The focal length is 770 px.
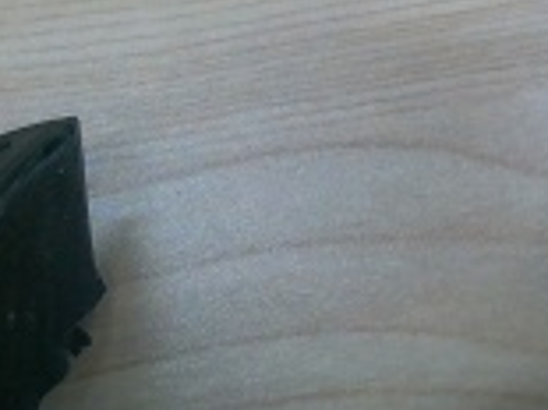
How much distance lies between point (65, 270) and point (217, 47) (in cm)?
5.4

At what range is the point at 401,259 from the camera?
12.0 cm

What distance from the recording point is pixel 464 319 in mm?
118

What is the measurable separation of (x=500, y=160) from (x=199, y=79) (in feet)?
0.170

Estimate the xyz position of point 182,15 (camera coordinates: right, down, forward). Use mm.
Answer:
(-16, -33, 132)

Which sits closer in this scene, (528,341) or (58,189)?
(58,189)

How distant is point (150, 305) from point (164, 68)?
0.039m

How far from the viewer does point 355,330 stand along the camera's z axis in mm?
118

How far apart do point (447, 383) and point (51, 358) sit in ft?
0.191

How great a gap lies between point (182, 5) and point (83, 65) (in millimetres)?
20

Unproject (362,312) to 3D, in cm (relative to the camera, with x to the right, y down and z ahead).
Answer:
(1.4, 1.6, 11.8)

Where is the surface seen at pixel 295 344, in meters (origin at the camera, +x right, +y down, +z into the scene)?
(0.003, 0.021, 0.117)

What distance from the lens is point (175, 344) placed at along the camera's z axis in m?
0.118

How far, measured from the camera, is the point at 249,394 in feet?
0.380

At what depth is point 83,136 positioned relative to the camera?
125 millimetres

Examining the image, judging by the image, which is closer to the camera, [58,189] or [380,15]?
[58,189]

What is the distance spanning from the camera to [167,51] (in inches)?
5.12

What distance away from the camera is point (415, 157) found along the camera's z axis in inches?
4.90

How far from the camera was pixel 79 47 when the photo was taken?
5.13 inches

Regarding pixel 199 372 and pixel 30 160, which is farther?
pixel 199 372

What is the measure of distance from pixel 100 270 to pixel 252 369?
1.09 inches
